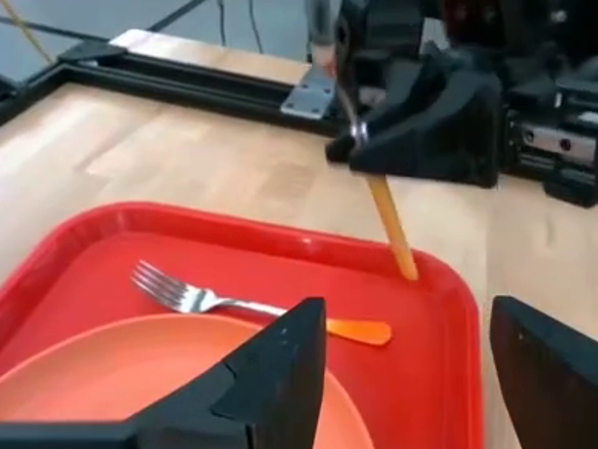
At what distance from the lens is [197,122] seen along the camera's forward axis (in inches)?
24.29

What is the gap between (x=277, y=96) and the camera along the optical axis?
64.0 cm

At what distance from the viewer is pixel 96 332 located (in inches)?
13.56

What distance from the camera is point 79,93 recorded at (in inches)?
25.91

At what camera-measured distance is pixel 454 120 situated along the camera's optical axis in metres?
0.239

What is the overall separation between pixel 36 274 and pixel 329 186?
27.5 centimetres

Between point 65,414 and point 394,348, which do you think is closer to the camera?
point 65,414

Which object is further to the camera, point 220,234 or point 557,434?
point 220,234

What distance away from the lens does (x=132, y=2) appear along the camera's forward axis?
326.1 centimetres

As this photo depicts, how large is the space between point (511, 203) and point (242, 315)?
31.2 centimetres

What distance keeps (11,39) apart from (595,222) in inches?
121.16

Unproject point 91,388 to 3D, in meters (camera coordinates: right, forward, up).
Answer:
(-0.131, 0.333, -0.105)

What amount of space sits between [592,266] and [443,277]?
16.5cm

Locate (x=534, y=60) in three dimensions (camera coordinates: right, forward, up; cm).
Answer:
(12.4, 24.9, 8.6)

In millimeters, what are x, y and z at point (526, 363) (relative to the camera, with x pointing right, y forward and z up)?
(40, 82, -24)

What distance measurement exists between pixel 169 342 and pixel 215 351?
0.104 feet

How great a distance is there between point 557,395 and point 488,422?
30.1 centimetres

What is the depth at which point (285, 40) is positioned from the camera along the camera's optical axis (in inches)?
113.77

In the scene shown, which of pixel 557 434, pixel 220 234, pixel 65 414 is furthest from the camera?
pixel 220 234

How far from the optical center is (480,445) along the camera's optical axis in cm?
29.8

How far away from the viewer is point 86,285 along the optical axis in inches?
16.75

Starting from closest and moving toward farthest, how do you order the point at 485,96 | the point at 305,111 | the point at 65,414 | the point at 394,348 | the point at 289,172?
the point at 485,96 < the point at 65,414 < the point at 394,348 < the point at 289,172 < the point at 305,111

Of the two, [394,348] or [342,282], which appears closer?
[394,348]
